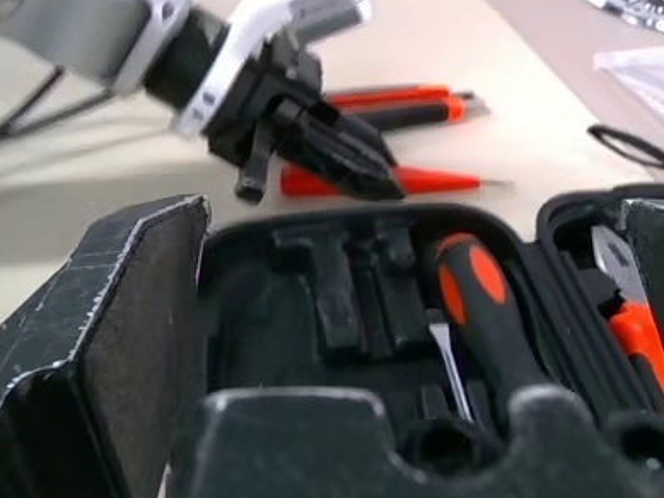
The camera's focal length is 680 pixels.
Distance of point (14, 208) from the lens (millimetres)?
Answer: 341 millimetres
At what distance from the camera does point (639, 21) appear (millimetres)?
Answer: 535 millimetres
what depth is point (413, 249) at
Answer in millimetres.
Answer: 295 millimetres
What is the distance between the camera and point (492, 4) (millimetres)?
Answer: 561 millimetres
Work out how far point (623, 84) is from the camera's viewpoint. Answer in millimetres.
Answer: 453 millimetres
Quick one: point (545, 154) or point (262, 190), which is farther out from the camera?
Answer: point (545, 154)
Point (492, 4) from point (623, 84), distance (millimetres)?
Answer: 158 millimetres
